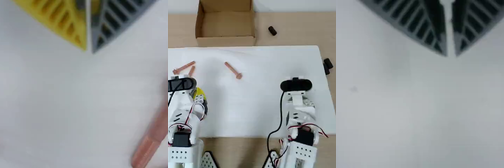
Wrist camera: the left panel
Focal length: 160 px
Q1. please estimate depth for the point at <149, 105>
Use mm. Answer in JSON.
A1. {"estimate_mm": 155}

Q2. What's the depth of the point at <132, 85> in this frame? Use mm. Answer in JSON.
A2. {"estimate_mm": 149}

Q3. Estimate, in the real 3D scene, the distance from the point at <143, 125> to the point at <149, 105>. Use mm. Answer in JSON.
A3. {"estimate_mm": 24}

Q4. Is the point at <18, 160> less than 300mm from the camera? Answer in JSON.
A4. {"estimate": true}

